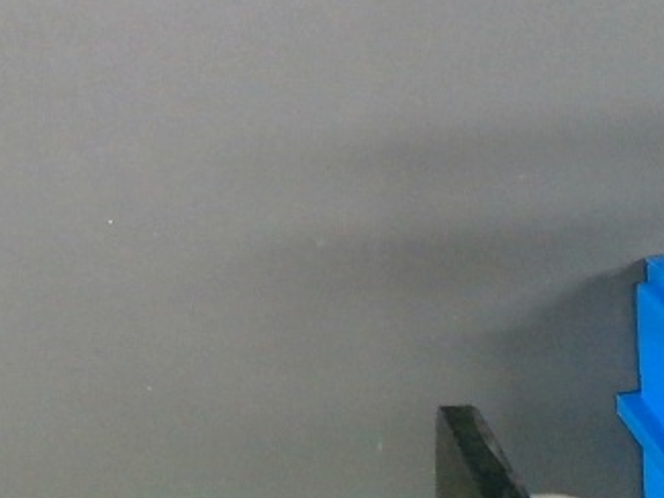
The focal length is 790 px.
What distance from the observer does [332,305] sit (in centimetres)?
62.5

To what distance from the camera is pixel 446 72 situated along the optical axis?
0.563 m

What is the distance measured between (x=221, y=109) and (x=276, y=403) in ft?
0.804

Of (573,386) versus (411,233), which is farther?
(573,386)

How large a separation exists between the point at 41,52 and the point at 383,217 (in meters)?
0.277

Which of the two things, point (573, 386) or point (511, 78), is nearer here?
point (511, 78)

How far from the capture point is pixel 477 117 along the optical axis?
0.577 metres

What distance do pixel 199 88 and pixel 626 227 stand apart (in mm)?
335

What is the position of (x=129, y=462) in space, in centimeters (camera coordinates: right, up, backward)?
(-16.9, -17.7, -66.8)

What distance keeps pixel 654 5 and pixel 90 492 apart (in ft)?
1.911

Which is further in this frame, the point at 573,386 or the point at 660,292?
the point at 573,386

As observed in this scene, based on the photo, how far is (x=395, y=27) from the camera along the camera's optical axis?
1.798 ft

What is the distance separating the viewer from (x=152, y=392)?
64.5 cm

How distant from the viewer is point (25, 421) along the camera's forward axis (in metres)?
0.648

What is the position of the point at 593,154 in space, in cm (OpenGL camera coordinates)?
(19.0, 7.1, -59.3)

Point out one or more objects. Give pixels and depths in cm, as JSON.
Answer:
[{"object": "table", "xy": [207, 482], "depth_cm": 67.9}]

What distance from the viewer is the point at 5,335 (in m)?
0.618

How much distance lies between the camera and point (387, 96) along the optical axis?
566mm
